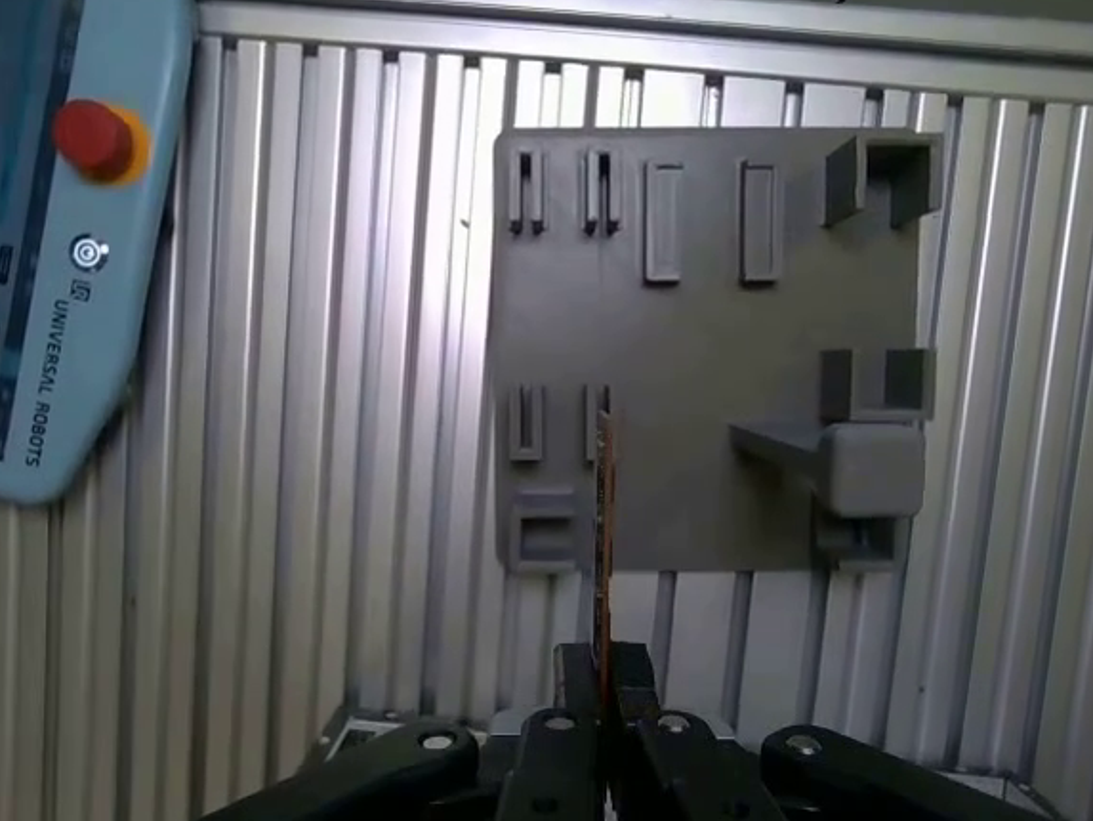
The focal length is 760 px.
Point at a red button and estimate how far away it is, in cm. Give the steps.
Location: (92, 138)
Endpoints: (73, 163), (115, 113)
Span in the image = sqrt((115 - 73)^2 + (163 - 113)^2) = 65 px
True span ≈ 2.8 cm
Depth = focal length * true span / span in the image = 760 * 2.8 / 65 = 32.7 cm
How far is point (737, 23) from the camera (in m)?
0.361
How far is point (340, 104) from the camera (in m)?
0.367
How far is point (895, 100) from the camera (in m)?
0.364
